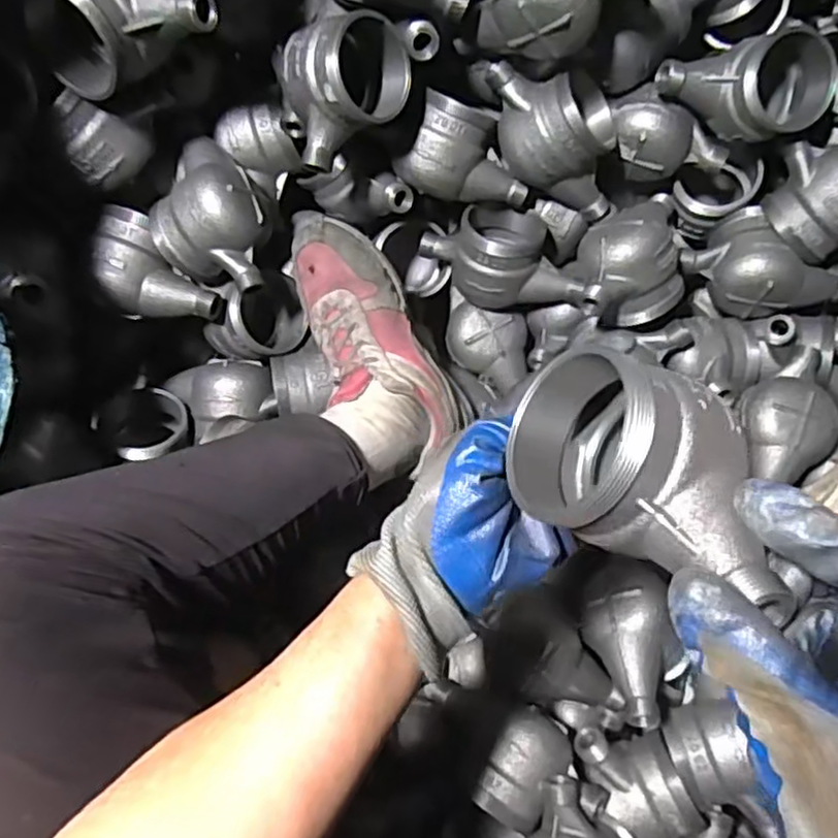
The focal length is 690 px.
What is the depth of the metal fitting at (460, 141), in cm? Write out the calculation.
Edges: (400, 157), (522, 205)
Actual size ≈ 11.9 cm
Size in the image = √((522 - 400)² + (205 - 157)²) = 131 px
Distance = focal length × actual size / size in the image = 690 × 11.9 / 131 = 62.7 cm
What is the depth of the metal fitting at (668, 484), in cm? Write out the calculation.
Edges: (507, 478), (794, 601)
Actual size ≈ 12.9 cm
Size in the image = √((794 - 507)² + (601 - 478)²) = 312 px
Distance = focal length × actual size / size in the image = 690 × 12.9 / 312 = 28.5 cm
